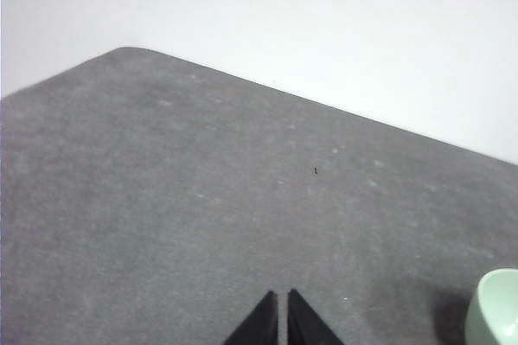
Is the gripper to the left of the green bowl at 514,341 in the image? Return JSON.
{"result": true}
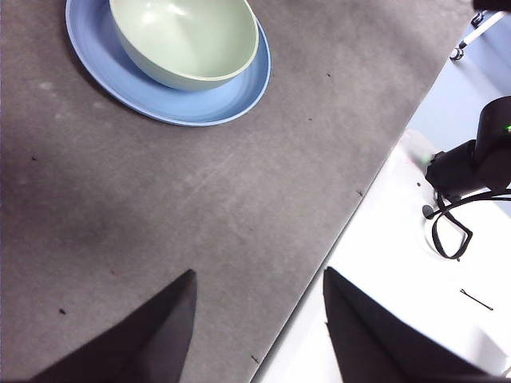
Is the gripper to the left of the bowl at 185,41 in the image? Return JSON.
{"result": false}
